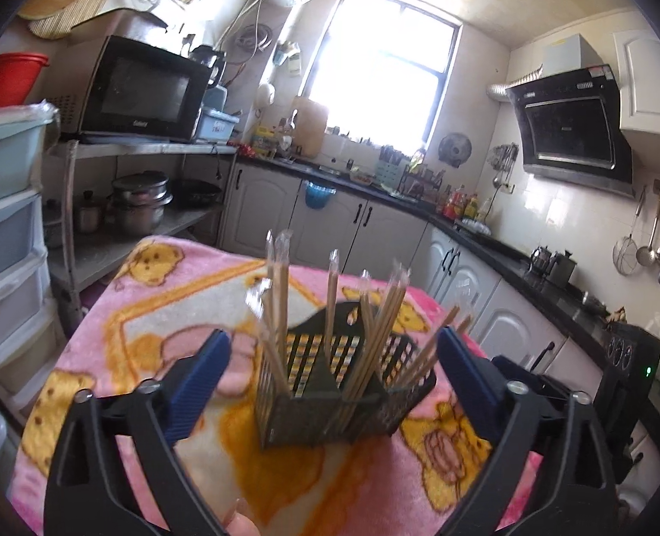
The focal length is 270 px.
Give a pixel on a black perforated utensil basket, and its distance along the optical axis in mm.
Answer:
[330,396], 210 mm

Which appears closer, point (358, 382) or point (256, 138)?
point (358, 382)

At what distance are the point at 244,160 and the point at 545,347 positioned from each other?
5.526ft

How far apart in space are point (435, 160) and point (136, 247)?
6.929 ft

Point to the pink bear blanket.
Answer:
[157, 310]

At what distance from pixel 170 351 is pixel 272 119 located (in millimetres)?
1979

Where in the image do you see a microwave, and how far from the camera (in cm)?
(136,90), 42.6 cm

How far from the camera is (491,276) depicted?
2.926ft

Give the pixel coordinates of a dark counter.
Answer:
[523,267]

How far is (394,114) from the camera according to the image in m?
1.908

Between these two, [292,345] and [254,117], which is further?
[254,117]

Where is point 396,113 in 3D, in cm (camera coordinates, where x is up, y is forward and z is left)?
(129.1, 190.3, -56.1)

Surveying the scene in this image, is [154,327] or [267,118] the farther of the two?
[267,118]

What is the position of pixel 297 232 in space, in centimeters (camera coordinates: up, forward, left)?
(21.5, 161.6, 20.1)

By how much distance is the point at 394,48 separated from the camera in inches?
66.43

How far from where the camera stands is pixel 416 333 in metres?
0.557

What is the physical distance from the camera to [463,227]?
1.305 meters

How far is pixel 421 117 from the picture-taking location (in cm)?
191.1

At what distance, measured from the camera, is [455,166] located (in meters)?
1.922

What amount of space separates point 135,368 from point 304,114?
2010 mm

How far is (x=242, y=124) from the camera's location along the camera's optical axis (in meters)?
1.578
